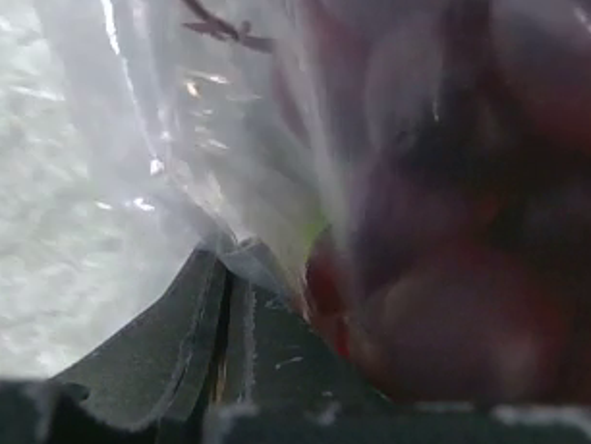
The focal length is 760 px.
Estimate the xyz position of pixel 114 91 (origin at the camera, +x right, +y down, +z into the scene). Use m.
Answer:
(-0.038, -0.028, 0.158)

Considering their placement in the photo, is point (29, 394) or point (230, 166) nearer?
point (29, 394)

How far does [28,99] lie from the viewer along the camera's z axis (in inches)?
6.40

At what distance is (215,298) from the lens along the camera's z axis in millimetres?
112

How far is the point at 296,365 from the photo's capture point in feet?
0.287

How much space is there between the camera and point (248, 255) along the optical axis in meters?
0.133

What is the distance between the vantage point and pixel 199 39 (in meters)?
0.140

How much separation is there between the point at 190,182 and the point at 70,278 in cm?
5.9

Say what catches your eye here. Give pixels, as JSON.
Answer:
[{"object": "grapes", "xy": [505, 85]}]

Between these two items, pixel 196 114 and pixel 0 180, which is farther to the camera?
pixel 0 180

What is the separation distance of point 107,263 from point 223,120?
0.067 meters

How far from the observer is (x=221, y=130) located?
0.149 metres

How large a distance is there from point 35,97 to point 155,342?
0.090 metres

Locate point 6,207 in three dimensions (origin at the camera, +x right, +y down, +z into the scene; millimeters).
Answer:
(-72, -4, 186)

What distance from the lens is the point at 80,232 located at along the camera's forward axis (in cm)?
18.9

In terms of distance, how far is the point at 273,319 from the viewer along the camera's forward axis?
0.338 feet

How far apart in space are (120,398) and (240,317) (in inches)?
1.23

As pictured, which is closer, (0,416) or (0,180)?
(0,416)
